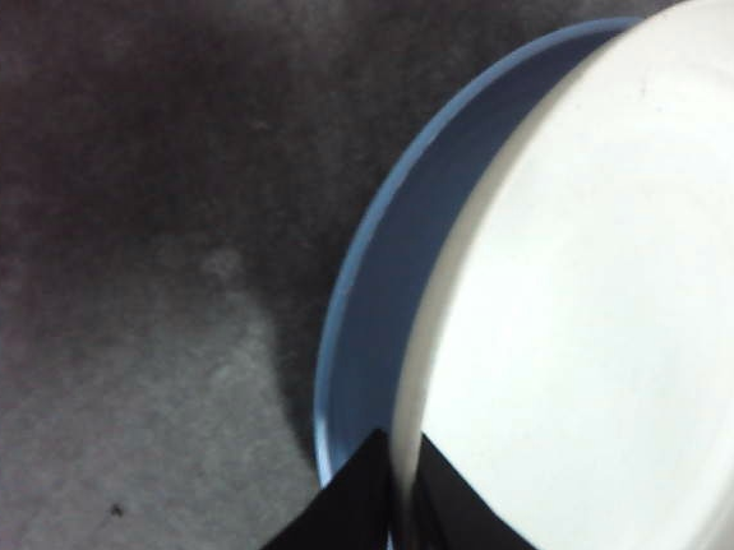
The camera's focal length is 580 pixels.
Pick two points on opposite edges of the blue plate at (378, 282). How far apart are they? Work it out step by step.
Real size ≈ 13.4 cm
Edge pixels: (314, 423), (552, 32)
Size in pixels = √((552 − 314)² + (423 − 32)²) = 458 px
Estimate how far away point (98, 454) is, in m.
0.15
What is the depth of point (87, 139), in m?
0.13
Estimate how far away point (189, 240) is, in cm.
14.5
